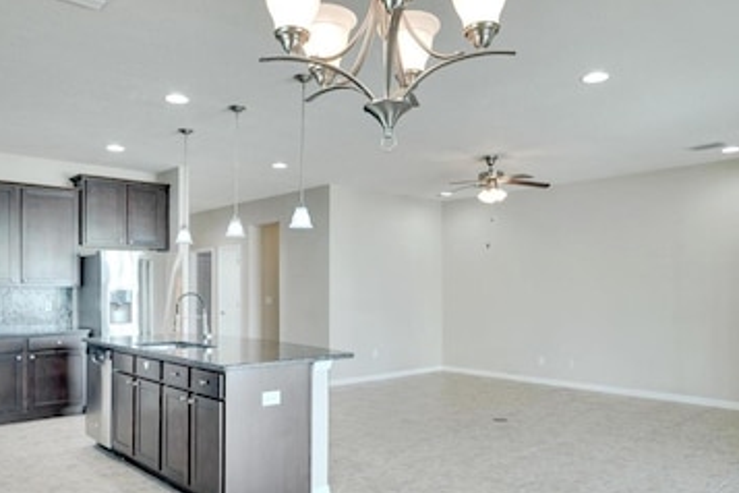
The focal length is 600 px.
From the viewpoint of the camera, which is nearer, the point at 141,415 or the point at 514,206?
the point at 141,415

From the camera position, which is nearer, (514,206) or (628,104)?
(628,104)

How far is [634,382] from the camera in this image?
737cm

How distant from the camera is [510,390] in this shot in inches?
306

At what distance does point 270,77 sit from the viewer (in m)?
4.10

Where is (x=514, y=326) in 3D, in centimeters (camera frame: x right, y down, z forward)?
(213, 119, 863)

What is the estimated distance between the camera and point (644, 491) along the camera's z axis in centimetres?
386

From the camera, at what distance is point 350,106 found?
4732 mm

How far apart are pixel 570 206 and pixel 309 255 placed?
12.0 feet

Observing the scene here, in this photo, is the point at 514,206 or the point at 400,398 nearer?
the point at 400,398

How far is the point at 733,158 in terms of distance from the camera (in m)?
6.67

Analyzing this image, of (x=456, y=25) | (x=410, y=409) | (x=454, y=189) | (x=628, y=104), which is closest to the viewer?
(x=456, y=25)

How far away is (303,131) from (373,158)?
1.29 meters

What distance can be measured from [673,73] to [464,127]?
1765 millimetres

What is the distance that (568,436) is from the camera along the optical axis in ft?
17.7

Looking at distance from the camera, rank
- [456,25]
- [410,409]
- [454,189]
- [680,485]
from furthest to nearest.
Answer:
[454,189], [410,409], [680,485], [456,25]

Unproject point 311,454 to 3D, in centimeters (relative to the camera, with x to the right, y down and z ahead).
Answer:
(-37, 134, 373)

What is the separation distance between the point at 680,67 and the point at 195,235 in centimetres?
880

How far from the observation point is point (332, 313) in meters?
8.05

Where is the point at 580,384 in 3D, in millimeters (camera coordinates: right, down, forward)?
(2846, 1868, 7866)

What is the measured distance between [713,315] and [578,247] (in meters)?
1.86

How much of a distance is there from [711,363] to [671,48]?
4.57 metres

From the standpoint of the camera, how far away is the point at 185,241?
19.5ft
